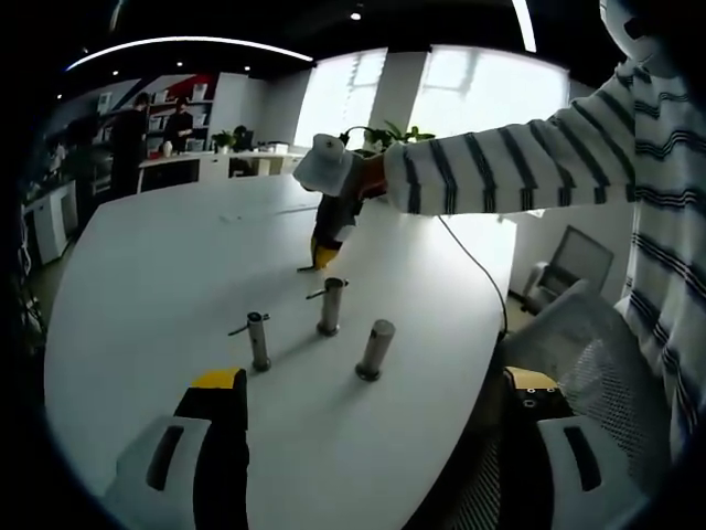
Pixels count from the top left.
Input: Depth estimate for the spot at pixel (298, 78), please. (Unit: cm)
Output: roughly 334.3 centimeters
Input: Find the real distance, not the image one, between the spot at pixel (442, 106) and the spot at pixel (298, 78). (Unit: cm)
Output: roughly 319.2 centimeters
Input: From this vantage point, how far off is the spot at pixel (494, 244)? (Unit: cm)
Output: roughly 80.6 centimeters
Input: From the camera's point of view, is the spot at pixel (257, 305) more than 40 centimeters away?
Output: no
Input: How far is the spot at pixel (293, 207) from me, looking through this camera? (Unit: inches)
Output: roughly 25.7 inches
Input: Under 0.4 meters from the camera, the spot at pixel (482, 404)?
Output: yes
